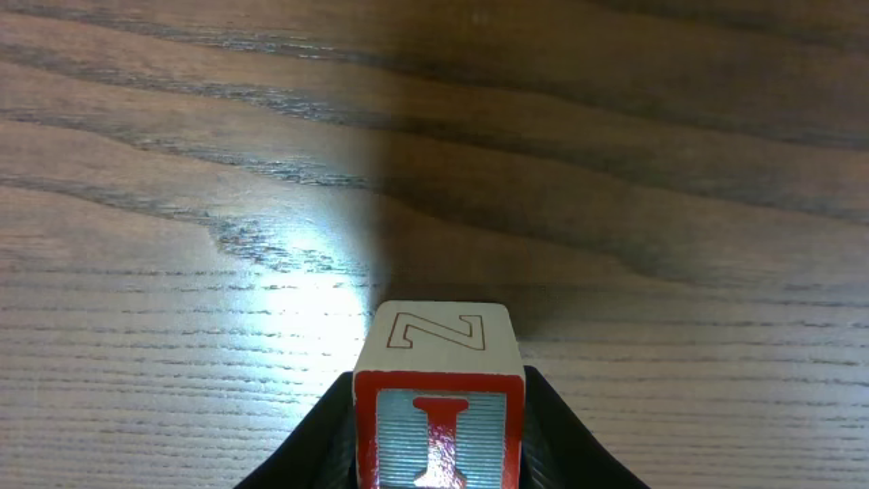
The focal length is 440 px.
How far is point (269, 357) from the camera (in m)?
0.111
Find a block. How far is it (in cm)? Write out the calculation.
Pixel: (439, 374)
Edges: (353, 395), (523, 395)
Apparent span = 523 - 353 = 170 px
Actual span ≈ 2.9 cm
Depth = focal length × actual span / apparent span = 440 × 2.9 / 170 = 7.5 cm
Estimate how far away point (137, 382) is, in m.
0.115
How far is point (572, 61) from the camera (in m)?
0.086
